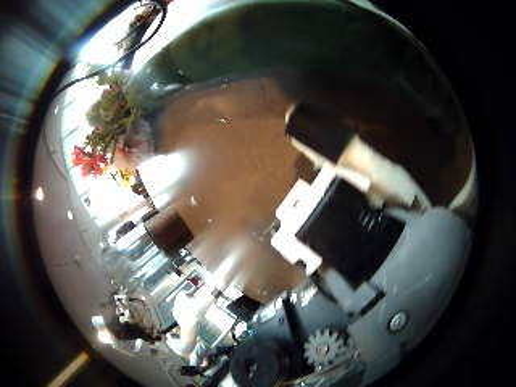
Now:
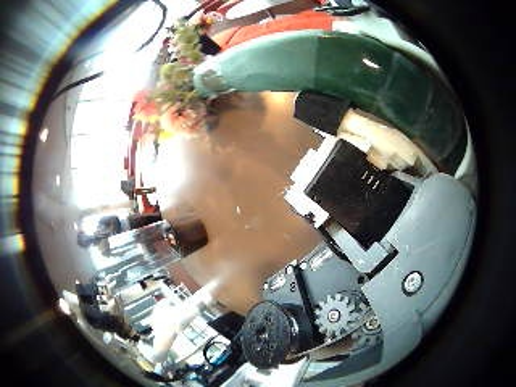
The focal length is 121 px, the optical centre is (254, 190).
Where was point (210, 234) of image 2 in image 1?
[192, 225]
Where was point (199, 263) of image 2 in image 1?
[198, 254]
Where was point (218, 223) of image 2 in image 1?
[187, 215]
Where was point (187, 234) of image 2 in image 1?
[166, 234]
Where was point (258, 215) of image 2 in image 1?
[213, 204]
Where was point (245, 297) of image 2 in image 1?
[248, 288]
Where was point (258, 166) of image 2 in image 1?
[185, 125]
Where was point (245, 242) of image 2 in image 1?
[218, 238]
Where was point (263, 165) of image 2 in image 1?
[188, 119]
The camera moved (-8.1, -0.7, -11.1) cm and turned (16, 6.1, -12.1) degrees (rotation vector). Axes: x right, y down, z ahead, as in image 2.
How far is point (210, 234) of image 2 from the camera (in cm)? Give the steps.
Match in image 1: (192, 225)
Lens distortion: too large to triangulate
Estimated depth ≈ 33.3 cm
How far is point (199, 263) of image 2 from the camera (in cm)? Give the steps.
Match in image 1: (198, 254)
Lens distortion: too large to triangulate
Estimated depth ≈ 40.6 cm
